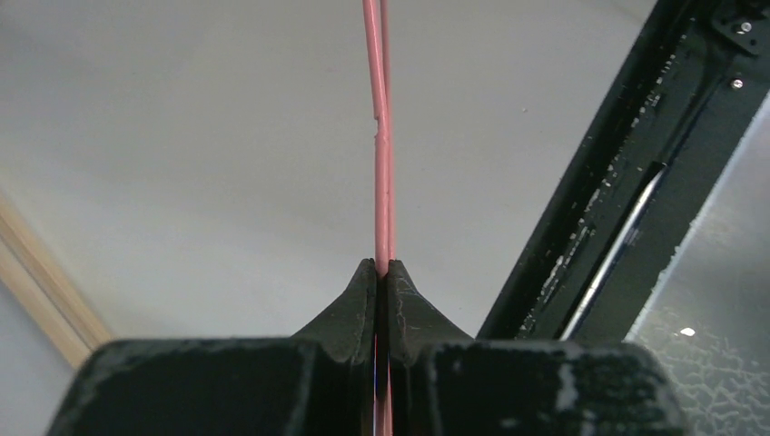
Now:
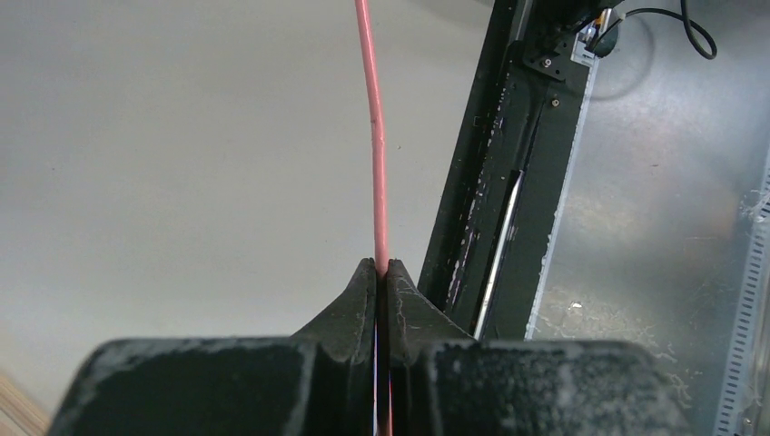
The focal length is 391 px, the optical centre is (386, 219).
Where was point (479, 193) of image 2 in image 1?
[607, 182]
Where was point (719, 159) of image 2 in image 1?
out of view
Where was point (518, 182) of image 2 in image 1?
[656, 177]
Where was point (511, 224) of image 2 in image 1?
[635, 226]
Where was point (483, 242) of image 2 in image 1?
[596, 241]
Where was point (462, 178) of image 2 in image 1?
[589, 160]
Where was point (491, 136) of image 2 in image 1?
[639, 115]
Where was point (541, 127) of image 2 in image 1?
[706, 113]
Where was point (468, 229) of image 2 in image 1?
[583, 222]
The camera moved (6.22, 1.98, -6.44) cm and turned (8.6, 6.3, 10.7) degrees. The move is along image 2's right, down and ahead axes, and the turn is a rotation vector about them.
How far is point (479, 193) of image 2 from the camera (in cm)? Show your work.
In image 1: (607, 182)
Lens distortion: small
Corrected for the turn = (607, 182) rotated by (-8.6, -6.3, -10.7) degrees = (547, 207)
Disparity in x = 547 - 479 = 68 px
Pixels from centre = 547 - 386 = 161 px
Depth = (focal length * move right - pixels from centre * move ahead) / disparity = (391 * 6.22 - 161 * (-6.44)) / 68 = (2432.02 - (-1036.84)) / 68 = 3468.86 / 68 = 51.0 cm
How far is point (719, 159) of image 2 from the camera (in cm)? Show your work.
In image 1: out of view, so can't triangulate
Depth ≈ 59.3 cm
